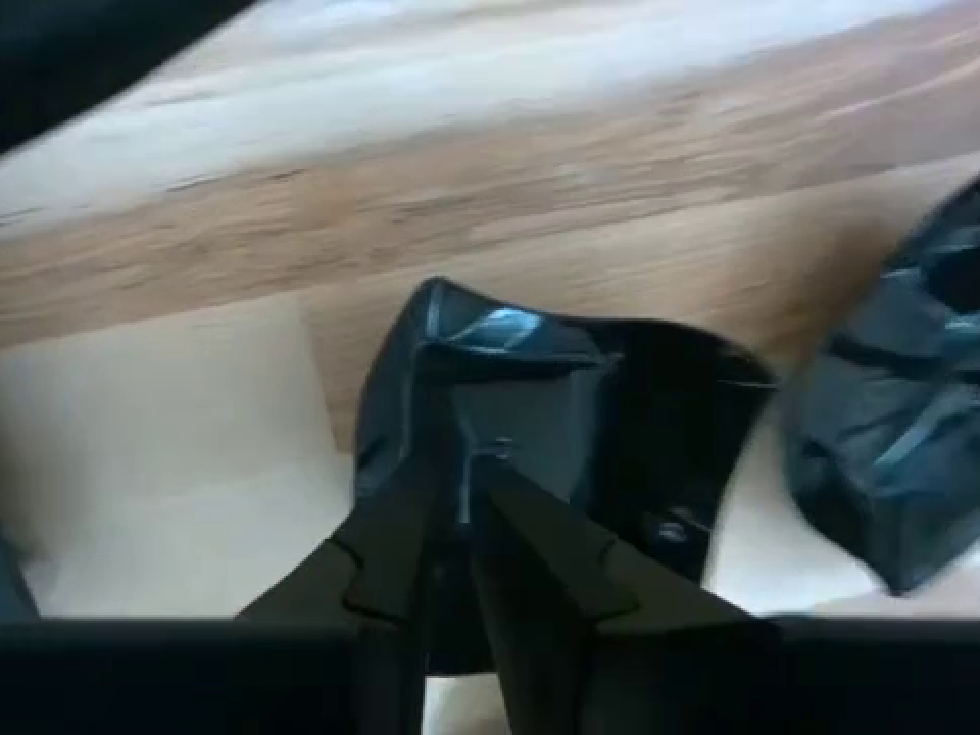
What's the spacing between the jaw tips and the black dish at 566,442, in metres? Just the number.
0.037
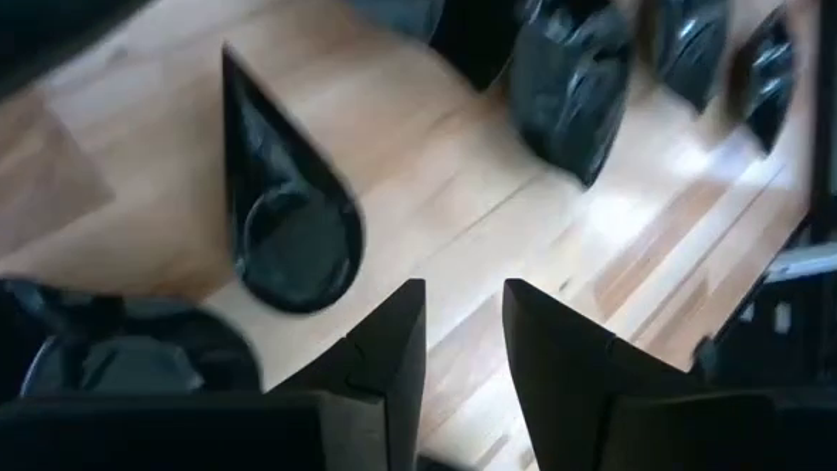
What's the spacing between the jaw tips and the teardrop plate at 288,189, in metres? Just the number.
0.081
